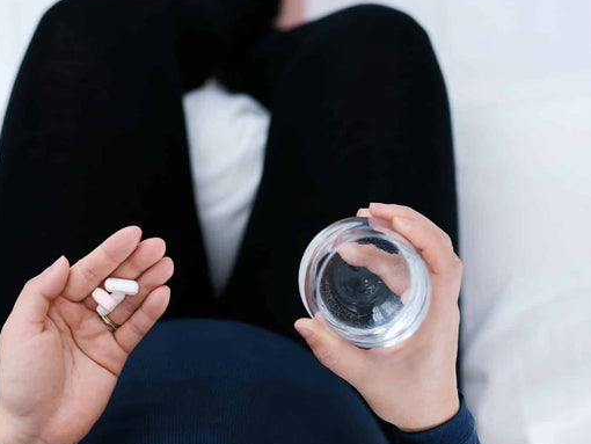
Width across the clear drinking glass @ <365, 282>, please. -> Roughly 8.3 centimetres.
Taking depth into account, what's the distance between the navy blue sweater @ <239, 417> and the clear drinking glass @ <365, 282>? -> Roughly 13.2 centimetres.
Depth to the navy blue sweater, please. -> Roughly 62.1 centimetres.
